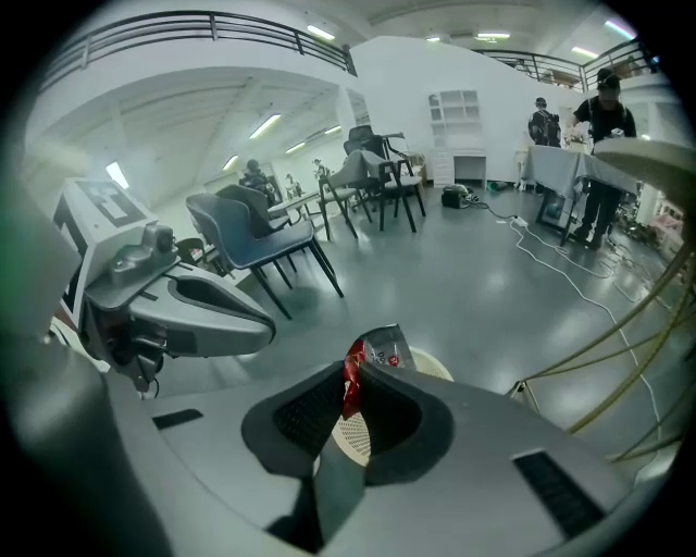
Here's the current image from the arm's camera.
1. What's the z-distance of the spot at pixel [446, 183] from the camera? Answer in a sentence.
The depth is 2.72 metres.
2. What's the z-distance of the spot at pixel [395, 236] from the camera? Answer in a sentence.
The depth is 1.51 metres.
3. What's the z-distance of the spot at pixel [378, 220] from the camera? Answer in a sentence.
The depth is 1.98 metres.
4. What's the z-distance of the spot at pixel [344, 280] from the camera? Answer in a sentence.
The depth is 1.17 metres.
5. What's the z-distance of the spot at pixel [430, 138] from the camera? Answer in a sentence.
The depth is 2.61 metres.
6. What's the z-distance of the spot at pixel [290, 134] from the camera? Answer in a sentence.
The depth is 3.85 metres.
